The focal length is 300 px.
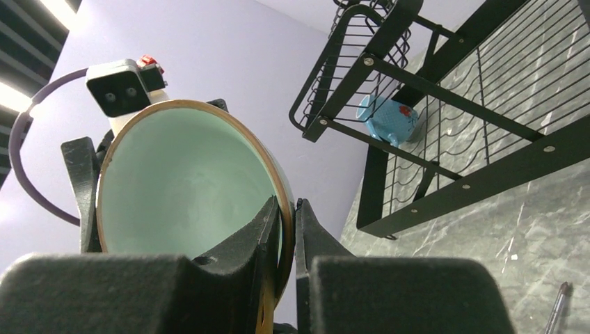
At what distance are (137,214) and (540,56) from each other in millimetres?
482

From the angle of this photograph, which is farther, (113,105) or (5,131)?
(5,131)

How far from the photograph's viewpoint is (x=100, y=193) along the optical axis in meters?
0.160

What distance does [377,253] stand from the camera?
23.44 inches

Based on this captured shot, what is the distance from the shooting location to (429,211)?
425 mm

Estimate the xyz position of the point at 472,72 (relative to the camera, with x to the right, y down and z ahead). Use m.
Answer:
(0.294, -0.159, 0.513)

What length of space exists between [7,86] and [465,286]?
3.120 metres

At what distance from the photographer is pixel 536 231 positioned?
30.8 centimetres

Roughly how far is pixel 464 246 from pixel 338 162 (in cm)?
52.4

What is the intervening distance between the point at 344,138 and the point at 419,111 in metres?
0.307

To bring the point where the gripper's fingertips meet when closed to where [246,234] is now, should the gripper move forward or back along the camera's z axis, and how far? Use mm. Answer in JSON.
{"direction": "back", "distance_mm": 54}

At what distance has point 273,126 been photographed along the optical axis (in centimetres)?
86.6

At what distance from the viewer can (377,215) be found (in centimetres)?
58.7

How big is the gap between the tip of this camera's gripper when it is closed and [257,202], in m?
0.021

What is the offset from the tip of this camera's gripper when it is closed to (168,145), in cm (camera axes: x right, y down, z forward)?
(-6.4, -3.0, 1.0)

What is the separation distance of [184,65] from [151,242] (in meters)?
0.775

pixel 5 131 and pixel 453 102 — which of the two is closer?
pixel 453 102

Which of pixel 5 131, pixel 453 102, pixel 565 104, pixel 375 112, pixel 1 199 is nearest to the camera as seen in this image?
pixel 453 102

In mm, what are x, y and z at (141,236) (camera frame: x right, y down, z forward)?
(-90, 40, 170)

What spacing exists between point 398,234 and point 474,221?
0.573 ft

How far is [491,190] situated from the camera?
0.346m

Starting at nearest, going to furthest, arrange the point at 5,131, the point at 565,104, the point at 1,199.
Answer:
the point at 565,104 → the point at 1,199 → the point at 5,131

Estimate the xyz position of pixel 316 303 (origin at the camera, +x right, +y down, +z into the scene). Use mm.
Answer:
(2, 14, 30)

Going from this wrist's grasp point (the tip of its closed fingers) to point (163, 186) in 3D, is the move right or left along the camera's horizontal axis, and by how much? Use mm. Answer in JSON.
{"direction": "left", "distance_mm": 72}

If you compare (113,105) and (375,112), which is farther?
(375,112)

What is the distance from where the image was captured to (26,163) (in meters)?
0.752

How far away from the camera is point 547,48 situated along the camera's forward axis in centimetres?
38.5
